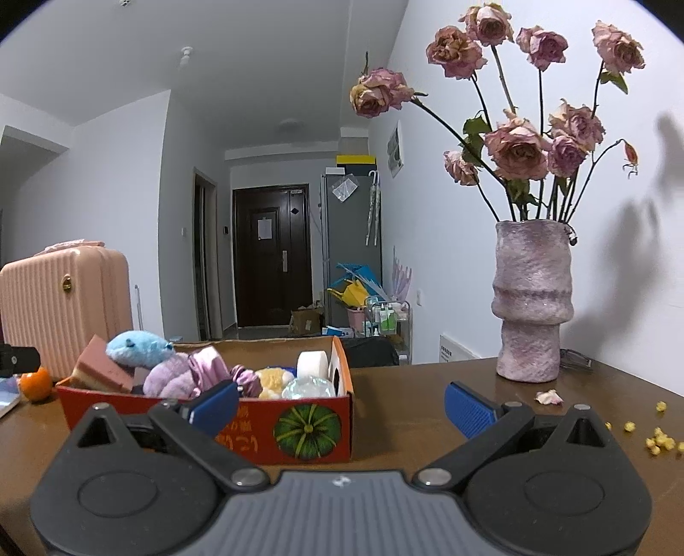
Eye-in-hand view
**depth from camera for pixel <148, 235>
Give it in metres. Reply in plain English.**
Estimated at 2.39 meters.

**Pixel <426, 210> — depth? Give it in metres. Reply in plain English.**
About 1.60 meters.

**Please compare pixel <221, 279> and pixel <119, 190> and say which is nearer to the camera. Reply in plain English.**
The nearer one is pixel <119, 190>.

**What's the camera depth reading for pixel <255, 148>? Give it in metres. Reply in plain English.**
Estimated at 4.15 meters.

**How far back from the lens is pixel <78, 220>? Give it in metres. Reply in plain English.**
Roughly 2.27 meters.

